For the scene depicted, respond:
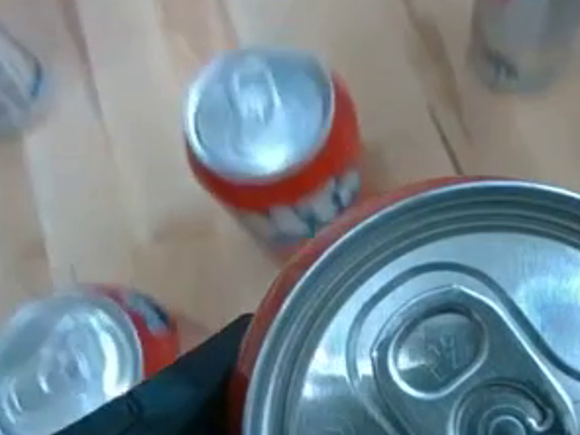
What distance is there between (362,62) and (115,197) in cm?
15.7

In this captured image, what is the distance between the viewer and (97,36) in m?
0.415

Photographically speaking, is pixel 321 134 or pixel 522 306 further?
pixel 321 134

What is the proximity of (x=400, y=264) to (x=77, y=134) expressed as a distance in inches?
14.06

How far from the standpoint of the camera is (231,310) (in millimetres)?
340

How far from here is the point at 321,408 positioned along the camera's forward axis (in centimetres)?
6.2

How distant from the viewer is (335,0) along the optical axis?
15.33 inches

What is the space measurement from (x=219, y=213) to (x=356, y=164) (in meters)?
0.125

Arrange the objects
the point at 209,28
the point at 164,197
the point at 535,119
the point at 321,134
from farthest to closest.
1. the point at 209,28
2. the point at 164,197
3. the point at 535,119
4. the point at 321,134

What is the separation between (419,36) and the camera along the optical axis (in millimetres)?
369

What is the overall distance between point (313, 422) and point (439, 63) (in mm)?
329

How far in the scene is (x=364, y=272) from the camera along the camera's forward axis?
0.065 meters

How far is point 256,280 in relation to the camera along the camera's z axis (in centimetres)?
34.2

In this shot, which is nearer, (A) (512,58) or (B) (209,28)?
(A) (512,58)

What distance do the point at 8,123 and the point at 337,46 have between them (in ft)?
0.616

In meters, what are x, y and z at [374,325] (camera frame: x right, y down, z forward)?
(0.009, 0.011, 0.064)

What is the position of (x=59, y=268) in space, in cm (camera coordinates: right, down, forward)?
(-11.9, 2.8, 36.9)

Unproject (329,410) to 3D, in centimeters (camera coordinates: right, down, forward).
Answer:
(0.4, 1.9, 6.2)

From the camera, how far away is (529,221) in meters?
0.065

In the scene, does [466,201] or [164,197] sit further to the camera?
[164,197]

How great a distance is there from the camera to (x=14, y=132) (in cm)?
40.0

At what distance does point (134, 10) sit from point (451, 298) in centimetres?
39.2

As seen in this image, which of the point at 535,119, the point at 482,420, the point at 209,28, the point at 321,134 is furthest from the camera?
the point at 209,28
